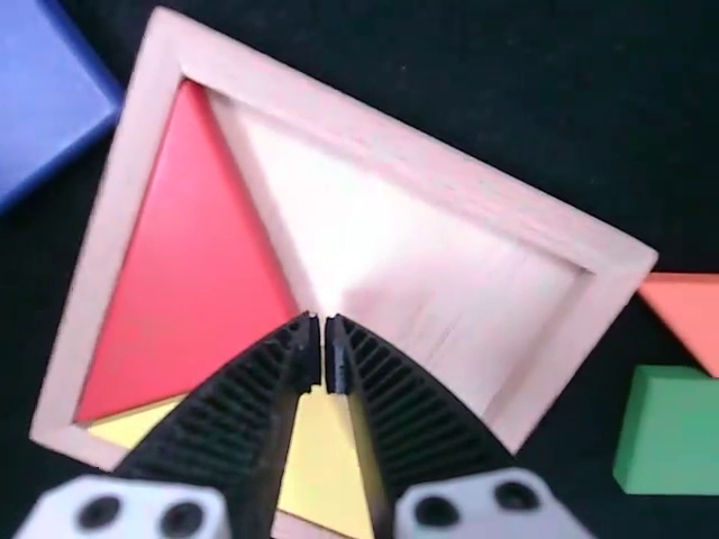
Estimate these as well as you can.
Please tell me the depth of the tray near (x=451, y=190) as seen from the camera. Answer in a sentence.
I'd say 119 mm.

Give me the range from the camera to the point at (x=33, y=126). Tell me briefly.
Estimated at 121 mm.

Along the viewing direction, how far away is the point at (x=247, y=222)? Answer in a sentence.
Its depth is about 127 mm.

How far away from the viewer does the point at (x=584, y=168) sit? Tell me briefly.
About 122 mm.

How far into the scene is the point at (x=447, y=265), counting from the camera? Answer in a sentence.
I'd say 132 mm.

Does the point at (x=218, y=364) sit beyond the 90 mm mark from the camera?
yep

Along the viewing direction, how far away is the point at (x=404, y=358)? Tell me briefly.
Maybe 111 mm.

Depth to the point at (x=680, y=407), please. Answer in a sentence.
It's about 136 mm away.

